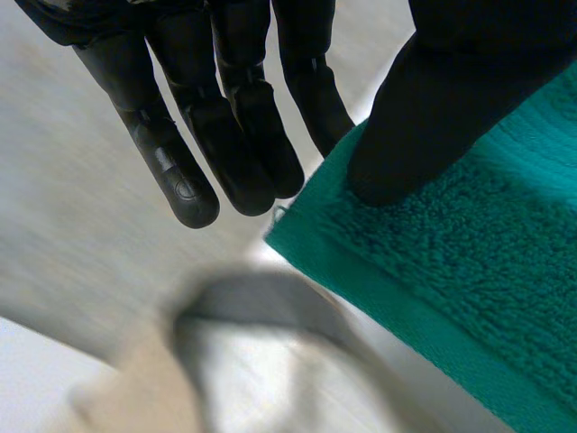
depth of the surface at (x=226, y=241) ... 57.2 centimetres.
distance between the surface at (x=282, y=112) and the surface at (x=72, y=373) ... 48.5 centimetres.
the surface at (x=111, y=218) depth value ... 51.7 centimetres.
the surface at (x=72, y=373) camera range ... 48.5 centimetres.
